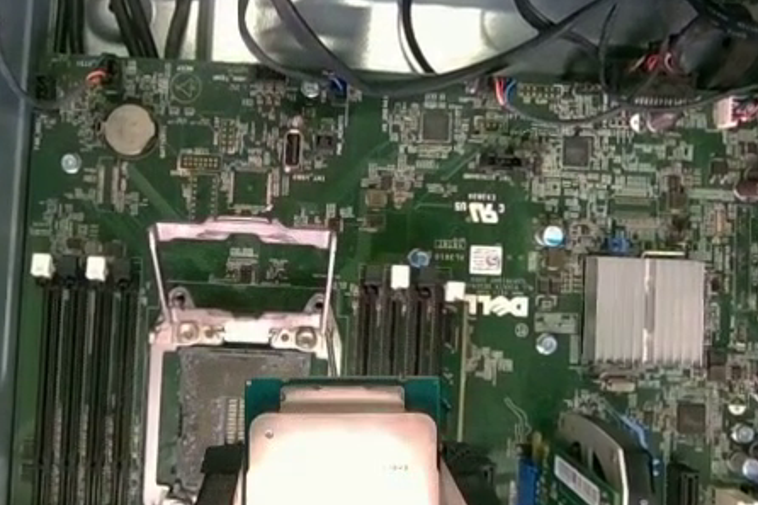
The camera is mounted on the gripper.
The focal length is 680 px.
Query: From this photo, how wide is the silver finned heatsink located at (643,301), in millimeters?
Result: 47 mm.
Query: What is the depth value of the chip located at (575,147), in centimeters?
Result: 27.5 cm.
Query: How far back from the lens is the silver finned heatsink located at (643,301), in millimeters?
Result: 262 mm.
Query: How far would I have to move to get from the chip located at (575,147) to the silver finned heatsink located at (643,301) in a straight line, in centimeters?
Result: 6.6 cm.
